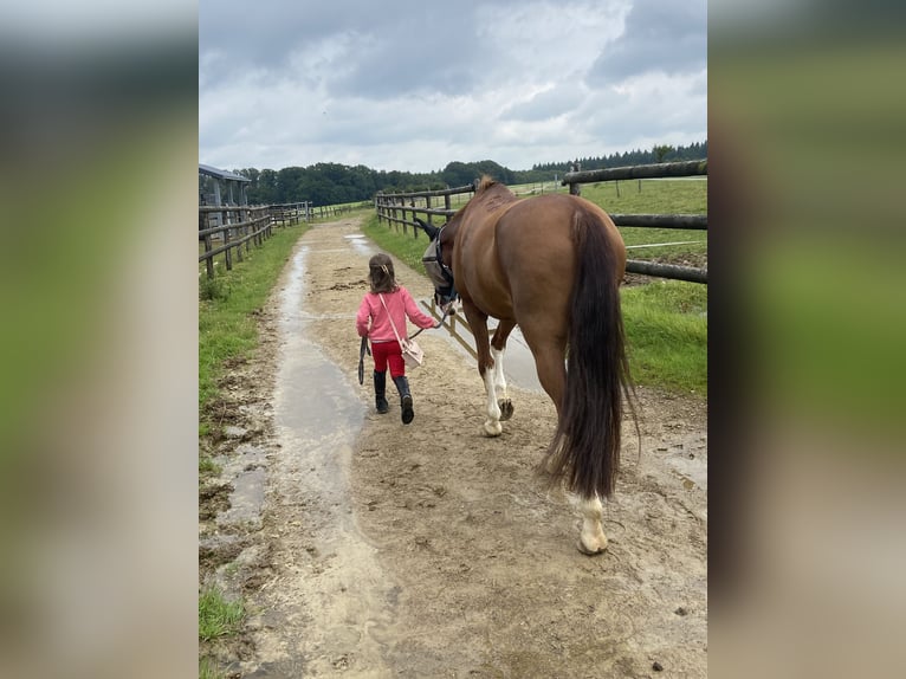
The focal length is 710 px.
What's the horse seen at (555,322)'s width? In m, please. A rough figure will do.
0.7 meters
Which one is closer up, the horse seen at (555,322) or the white bag seen at (407,344)?
the horse
Does a 0.08 meters opening suffice to grasp the white bag seen at (407,344) across its width?
no
